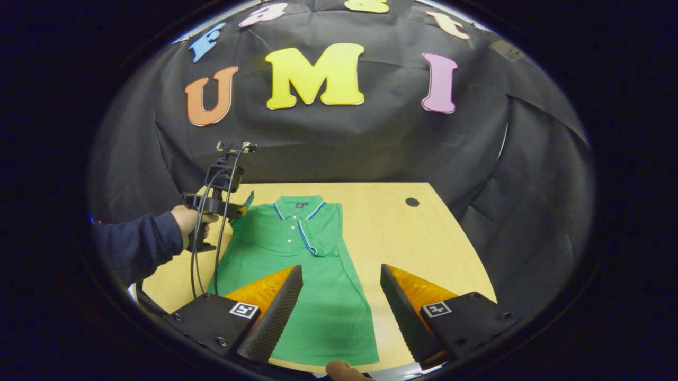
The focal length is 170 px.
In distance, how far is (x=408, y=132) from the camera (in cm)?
57.0

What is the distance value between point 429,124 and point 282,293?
27.83 inches

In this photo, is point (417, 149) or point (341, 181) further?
point (341, 181)

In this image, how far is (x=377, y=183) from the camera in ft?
2.353

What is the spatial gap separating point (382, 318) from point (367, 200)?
45.0 cm

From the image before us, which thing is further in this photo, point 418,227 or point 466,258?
point 418,227

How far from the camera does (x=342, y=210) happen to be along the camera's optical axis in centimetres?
56.9

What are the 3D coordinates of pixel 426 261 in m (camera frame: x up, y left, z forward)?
(-0.197, -0.226, 0.371)

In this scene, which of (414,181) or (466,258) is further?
(414,181)

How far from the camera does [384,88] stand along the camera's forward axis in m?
0.465

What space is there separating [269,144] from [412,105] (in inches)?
22.38

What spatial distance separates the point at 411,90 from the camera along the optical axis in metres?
0.457

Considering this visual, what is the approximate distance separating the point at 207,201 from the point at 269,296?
0.248 metres

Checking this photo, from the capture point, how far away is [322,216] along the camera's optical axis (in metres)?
0.547

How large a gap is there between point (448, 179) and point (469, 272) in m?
0.533

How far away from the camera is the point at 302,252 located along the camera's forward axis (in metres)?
0.410

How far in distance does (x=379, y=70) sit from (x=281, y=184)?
0.656 meters

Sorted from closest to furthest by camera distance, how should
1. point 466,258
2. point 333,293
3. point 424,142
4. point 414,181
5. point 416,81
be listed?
1. point 333,293
2. point 466,258
3. point 416,81
4. point 424,142
5. point 414,181

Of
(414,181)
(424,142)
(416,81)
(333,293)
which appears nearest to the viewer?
(333,293)

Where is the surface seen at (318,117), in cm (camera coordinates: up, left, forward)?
(31.3, 7.8, 54.1)

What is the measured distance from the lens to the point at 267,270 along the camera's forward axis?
0.350 m

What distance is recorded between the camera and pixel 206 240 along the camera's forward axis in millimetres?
408

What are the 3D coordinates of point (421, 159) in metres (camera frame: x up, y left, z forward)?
(0.171, -0.347, 0.650)
